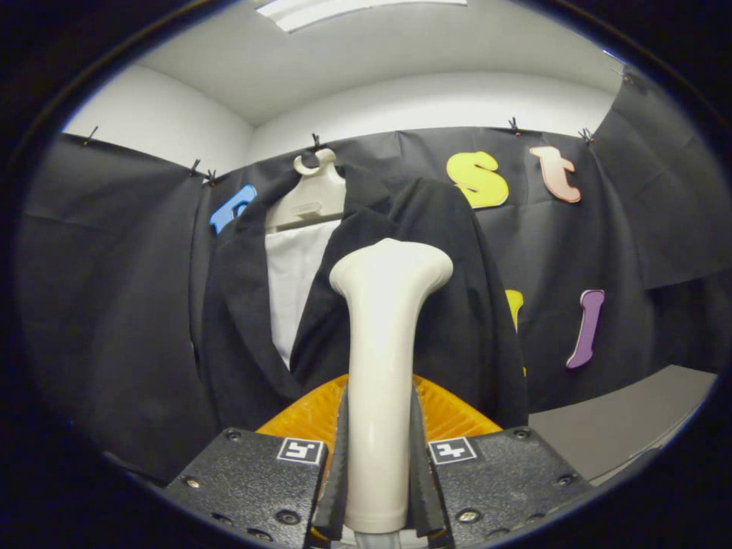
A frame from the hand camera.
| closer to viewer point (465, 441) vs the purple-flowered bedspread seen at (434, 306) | can't see any purple-flowered bedspread |
| depth reading for the black jacket seen at (467, 305) | 0.223 meters |
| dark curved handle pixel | no dark curved handle in this image |
